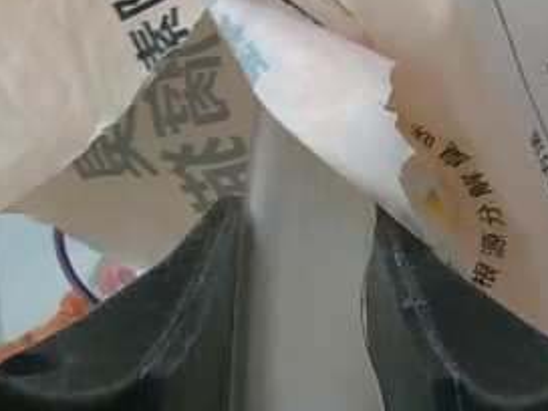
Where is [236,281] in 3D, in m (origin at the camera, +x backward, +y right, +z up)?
(-0.122, -0.005, -0.011)

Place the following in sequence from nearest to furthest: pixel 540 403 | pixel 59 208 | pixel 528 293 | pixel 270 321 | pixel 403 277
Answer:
pixel 540 403 → pixel 403 277 → pixel 270 321 → pixel 528 293 → pixel 59 208

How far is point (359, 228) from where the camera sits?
13.3cm

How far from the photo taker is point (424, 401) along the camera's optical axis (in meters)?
0.069

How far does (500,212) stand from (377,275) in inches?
1.49

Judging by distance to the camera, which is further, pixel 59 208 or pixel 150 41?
pixel 59 208

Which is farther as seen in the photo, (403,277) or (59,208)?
(59,208)

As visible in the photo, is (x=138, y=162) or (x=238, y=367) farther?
(x=138, y=162)

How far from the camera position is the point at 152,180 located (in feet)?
0.663

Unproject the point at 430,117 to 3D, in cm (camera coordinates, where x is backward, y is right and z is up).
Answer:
(-13.5, 2.7, 1.5)

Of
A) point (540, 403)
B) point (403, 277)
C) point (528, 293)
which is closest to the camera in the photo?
point (540, 403)

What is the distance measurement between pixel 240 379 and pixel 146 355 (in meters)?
0.045

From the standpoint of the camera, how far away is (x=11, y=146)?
15.3 cm

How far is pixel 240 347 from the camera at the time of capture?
0.408ft

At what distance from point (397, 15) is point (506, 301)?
0.056 m

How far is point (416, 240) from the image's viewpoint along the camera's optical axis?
120 millimetres

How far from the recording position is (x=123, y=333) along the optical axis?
8.7 cm

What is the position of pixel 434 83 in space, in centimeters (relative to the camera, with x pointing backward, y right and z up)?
(-13.3, 2.7, 2.1)

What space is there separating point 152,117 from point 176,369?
131mm

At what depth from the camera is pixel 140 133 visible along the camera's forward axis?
0.199 meters

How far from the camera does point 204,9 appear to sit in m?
0.149

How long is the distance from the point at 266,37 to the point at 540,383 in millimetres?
73
